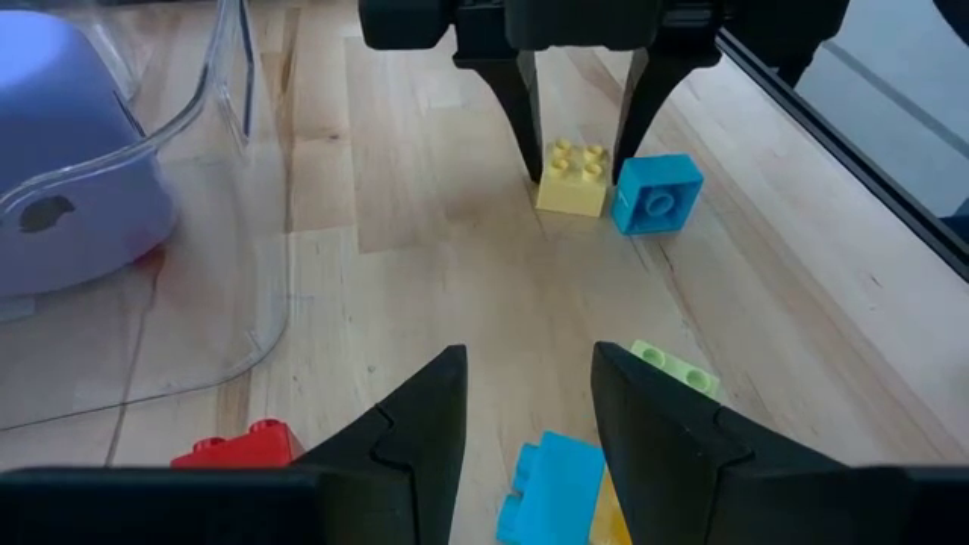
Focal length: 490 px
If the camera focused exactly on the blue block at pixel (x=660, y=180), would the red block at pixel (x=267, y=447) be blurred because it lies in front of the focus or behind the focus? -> In front of the focus
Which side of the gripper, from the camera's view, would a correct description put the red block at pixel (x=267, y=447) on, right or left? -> Left
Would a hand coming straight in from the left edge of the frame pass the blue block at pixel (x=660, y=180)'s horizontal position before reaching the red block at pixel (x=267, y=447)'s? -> No
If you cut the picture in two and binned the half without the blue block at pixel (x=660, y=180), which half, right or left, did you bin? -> Left
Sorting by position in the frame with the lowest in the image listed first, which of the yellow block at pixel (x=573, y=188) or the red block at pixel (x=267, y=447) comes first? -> The red block
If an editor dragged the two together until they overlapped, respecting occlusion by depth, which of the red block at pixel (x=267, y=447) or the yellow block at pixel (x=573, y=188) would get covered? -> The yellow block
